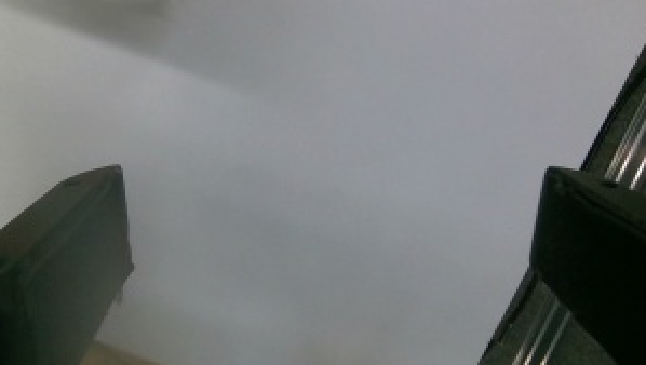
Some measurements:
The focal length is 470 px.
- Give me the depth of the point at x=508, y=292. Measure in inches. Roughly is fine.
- The camera sees the point at x=508, y=292 at a depth of 15 in.
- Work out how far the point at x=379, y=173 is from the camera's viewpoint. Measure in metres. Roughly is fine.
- In this image, the depth of the point at x=379, y=173 is roughly 0.36 m.
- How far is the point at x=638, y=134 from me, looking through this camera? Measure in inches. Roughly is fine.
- The point at x=638, y=134 is at a depth of 47 in.
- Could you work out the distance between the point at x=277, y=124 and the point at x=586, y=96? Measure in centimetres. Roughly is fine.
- As the crow flies, the point at x=277, y=124 to the point at x=586, y=96 is 23 cm.
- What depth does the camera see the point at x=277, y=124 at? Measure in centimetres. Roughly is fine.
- The point at x=277, y=124 sits 35 cm from the camera.
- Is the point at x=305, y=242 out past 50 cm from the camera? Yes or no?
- no
